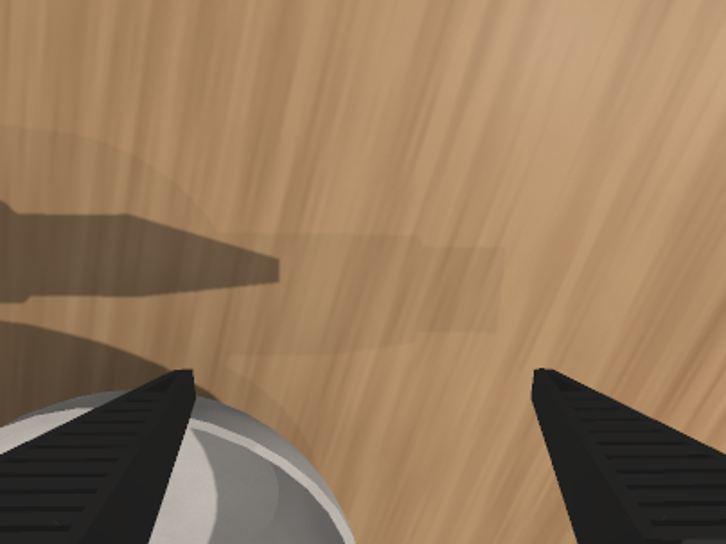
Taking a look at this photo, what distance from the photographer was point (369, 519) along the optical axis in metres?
0.229

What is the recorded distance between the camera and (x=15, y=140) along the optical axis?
16.8 cm

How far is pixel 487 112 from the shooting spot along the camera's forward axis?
0.163m

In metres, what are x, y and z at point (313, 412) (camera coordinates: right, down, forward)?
(-0.017, 0.048, 0.208)

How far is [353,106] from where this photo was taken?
0.535 feet

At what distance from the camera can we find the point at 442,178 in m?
0.171

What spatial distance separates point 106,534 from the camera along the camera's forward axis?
0.302ft

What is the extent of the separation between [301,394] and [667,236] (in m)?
0.126

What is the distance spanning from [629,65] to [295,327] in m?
0.123

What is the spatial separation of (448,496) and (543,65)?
0.154 metres

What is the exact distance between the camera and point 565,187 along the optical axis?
172 mm

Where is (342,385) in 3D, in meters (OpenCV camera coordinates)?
(-0.007, 0.038, 0.203)

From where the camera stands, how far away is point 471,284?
186 millimetres

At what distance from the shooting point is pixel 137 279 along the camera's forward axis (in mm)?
186

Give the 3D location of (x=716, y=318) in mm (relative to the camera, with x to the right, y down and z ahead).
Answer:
(113, 15, 190)
